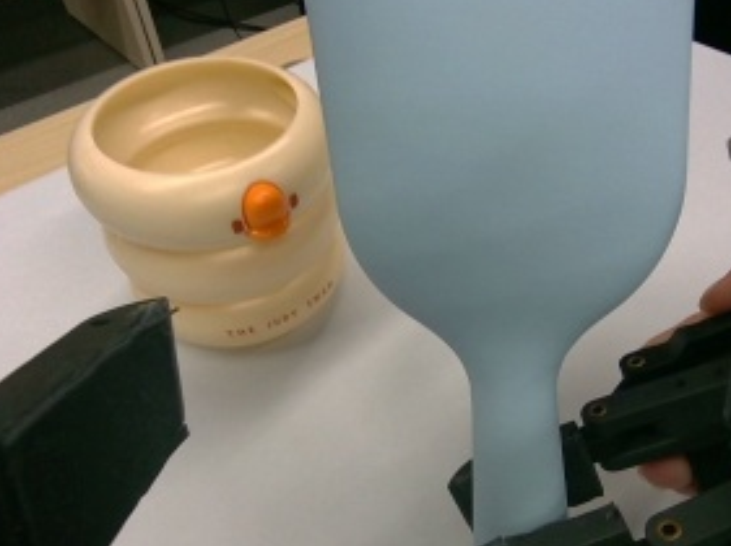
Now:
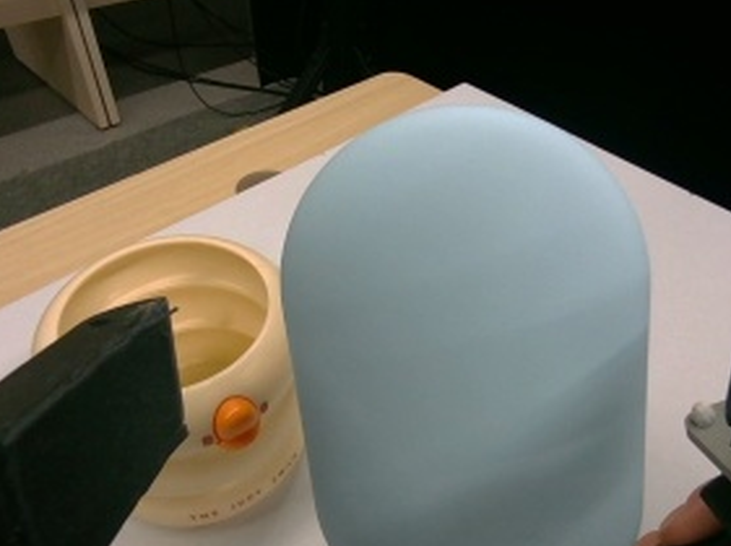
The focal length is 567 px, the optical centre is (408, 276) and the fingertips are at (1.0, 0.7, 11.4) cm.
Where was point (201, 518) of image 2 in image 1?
[238, 335]
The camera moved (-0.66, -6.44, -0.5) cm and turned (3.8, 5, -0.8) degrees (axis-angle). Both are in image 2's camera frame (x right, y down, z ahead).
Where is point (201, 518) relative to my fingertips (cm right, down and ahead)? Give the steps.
Match in image 1: (238, 335)
Lens distortion: small
With the camera's turn undone = (238, 335) rotated by (-3.8, -5, 0.8) degrees = (179, 373)
Parallax in y = 373 − 518 = -145 px
Pixels from centre = 373 − 276 = 97 px
Depth = (focal length × move down − pixels from centre × move ahead) ÷ parallax = (567 × (-6.44) − 97 × (-0.5)) ÷ (-145) = (-3651.48 − (-48.5)) ÷ (-145) = -3602.98 ÷ (-145) = 24.8 cm
Right of the camera = (x − centre x) × depth ÷ focal length = (201 − 408) × 24.8 ÷ 567 = -9.1 cm
Down from the camera = (y − centre y) × depth ÷ focal length = (518 − 276) × 24.8 ÷ 567 = 10.6 cm
Offset = (right, down, depth) − fingertips = (-9.1, 10.6, 24.8) − (1.0, 0.7, 11.4) = (-10.1, 9.9, 13.4) cm
Between the fingers? no
